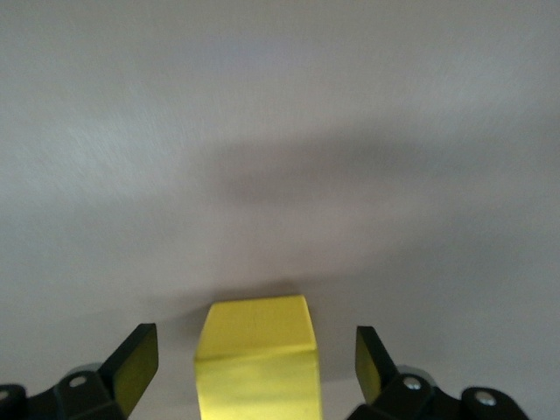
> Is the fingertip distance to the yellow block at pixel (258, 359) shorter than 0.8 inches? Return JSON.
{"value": false}
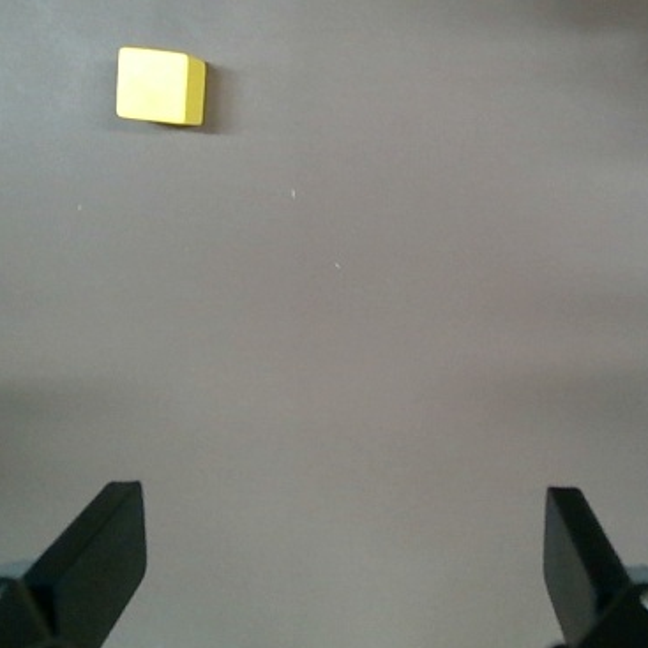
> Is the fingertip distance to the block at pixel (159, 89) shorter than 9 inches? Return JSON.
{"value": false}
